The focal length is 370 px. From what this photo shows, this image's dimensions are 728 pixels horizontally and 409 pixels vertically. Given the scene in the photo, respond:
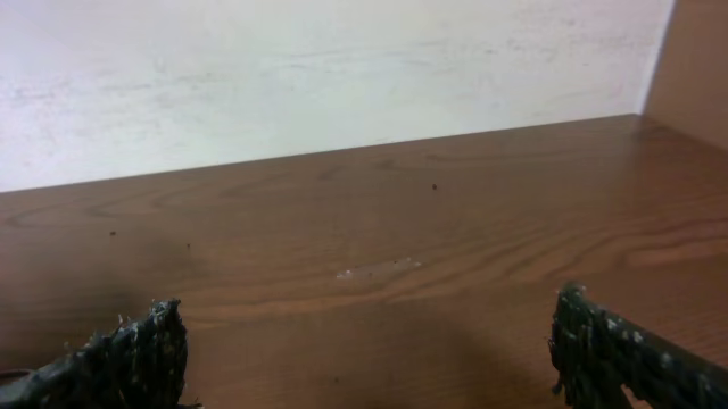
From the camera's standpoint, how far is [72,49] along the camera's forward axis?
50.7 cm

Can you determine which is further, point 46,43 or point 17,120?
point 17,120

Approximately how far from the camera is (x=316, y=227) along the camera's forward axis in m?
0.438

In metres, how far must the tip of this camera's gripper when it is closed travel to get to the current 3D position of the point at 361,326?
0.225

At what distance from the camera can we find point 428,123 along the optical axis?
62.0 centimetres

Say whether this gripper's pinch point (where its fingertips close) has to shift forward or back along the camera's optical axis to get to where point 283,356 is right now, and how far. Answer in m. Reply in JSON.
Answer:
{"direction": "forward", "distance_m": 0.196}

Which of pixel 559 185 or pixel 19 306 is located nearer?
pixel 19 306

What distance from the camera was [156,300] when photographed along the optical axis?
356 mm

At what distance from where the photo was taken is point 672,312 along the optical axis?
0.290m

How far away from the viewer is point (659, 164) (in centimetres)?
49.1

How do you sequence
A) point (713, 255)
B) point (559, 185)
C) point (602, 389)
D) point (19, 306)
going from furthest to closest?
point (559, 185), point (19, 306), point (713, 255), point (602, 389)

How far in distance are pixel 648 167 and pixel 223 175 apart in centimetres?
60.7

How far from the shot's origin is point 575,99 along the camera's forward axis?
24.64 inches

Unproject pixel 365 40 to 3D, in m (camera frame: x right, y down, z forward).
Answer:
(0.008, -0.240, 0.543)

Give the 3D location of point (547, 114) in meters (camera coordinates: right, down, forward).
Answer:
(0.324, -0.154, 0.635)

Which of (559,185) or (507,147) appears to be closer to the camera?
(559,185)

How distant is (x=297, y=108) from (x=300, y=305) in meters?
0.350

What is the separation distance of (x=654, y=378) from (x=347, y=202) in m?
0.424

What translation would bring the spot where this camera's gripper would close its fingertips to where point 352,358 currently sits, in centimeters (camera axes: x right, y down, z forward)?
(-0.6, 8.5, 18.8)

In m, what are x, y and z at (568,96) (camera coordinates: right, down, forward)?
(0.352, -0.182, 0.622)

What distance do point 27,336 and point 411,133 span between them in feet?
1.778

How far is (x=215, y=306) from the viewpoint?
13.52 inches

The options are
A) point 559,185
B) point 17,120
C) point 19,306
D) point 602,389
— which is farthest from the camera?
point 17,120

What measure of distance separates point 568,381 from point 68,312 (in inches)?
16.93

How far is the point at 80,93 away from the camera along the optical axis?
0.536 m

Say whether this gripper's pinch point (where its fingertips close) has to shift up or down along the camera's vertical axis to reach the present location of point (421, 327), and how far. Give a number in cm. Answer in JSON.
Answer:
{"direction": "down", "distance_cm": 6.8}

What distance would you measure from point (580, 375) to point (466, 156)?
1.679ft
